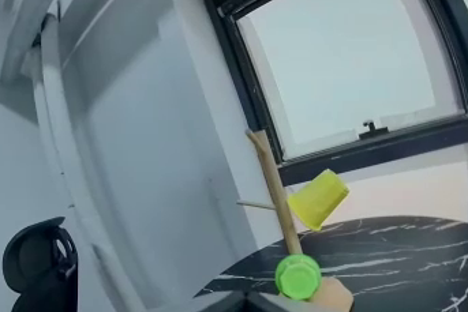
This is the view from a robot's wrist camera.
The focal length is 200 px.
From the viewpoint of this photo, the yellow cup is 0.296 meters away.
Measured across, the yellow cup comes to 0.056 meters.
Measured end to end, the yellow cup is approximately 0.085 meters.
